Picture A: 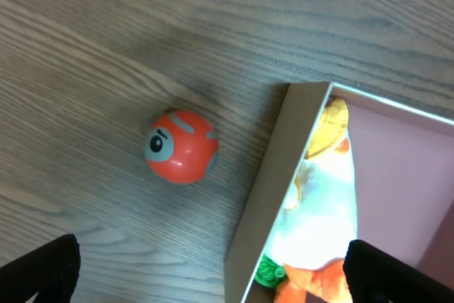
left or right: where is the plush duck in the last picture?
right
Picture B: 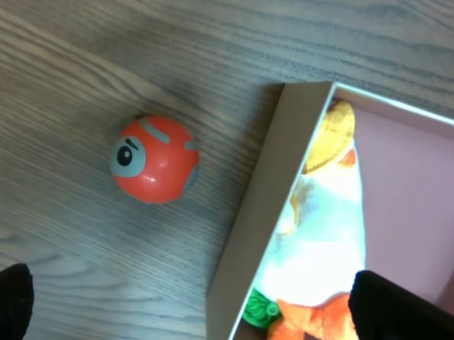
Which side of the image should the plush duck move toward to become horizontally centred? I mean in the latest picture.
left
